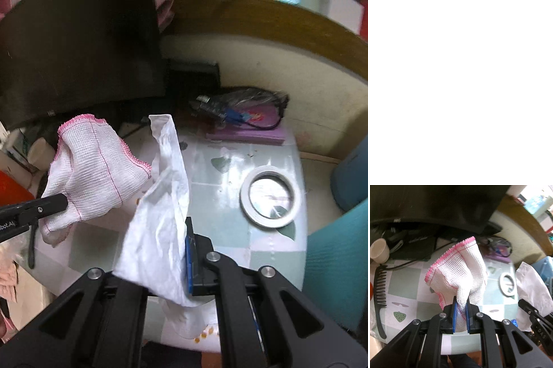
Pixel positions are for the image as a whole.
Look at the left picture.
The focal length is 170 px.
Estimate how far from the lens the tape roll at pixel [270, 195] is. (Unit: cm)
Its depth is about 25.7 cm.
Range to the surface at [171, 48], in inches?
The camera is 10.7 in from the surface at [171, 48].
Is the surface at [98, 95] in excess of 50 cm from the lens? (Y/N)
N.
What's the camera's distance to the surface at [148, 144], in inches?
It's roughly 13.1 in from the lens.
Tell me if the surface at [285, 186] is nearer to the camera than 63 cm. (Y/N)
Y.
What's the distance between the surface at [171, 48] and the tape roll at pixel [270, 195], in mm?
332 mm
